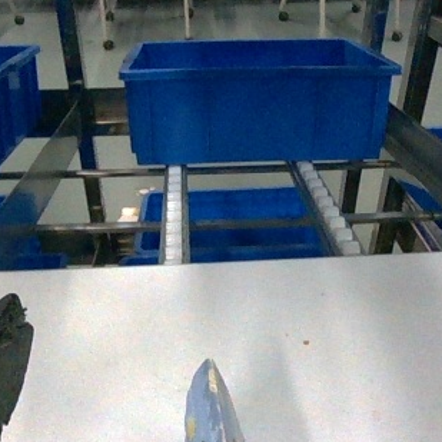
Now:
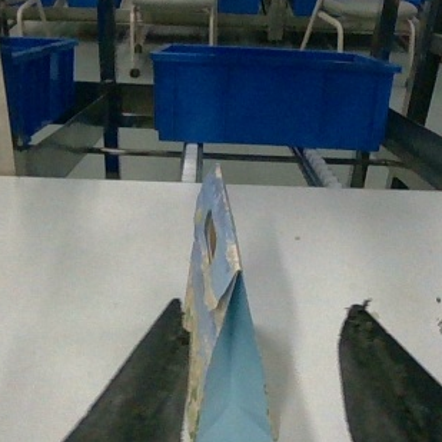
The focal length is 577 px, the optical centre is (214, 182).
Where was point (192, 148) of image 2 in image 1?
[175, 173]
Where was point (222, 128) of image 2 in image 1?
[206, 148]
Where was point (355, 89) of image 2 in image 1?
[351, 95]
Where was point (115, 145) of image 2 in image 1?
[92, 162]
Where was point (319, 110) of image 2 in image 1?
[312, 121]
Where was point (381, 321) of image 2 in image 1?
out of view
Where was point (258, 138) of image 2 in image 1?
[246, 154]
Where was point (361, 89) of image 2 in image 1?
[357, 95]
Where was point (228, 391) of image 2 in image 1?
out of view
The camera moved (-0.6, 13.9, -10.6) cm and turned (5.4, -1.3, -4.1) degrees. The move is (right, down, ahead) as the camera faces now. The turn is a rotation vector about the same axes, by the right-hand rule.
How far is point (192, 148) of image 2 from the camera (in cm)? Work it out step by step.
Match in image 1: (175, 173)
Lens distortion: small
With the camera's turn undone = (175, 173) rotated by (-5.4, 1.3, 4.1) degrees = (187, 225)
Shift in y = 225 − 148 = 77 px
Pixels from centre = 225 − 182 = 43 px
Depth = (focal length × move down − pixels from centre × move ahead) ÷ shift = (577 × 13.9 − 43 × (-10.6)) ÷ 77 = (8020.3 − (-455.8)) ÷ 77 = 8476.1 ÷ 77 = 110.1 cm
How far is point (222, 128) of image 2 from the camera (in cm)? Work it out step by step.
Match in image 1: (206, 148)
Lens distortion: small
With the camera's turn undone = (206, 148) rotated by (-5.4, 1.3, 4.1) degrees = (220, 202)
Shift in y = 202 − 128 = 74 px
Pixels from centre = 202 − 182 = 20 px
Depth = (focal length × move down − pixels from centre × move ahead) ÷ shift = (577 × 13.9 − 20 × (-10.6)) ÷ 74 = (8020.3 − (-212)) ÷ 74 = 8232.3 ÷ 74 = 111.2 cm
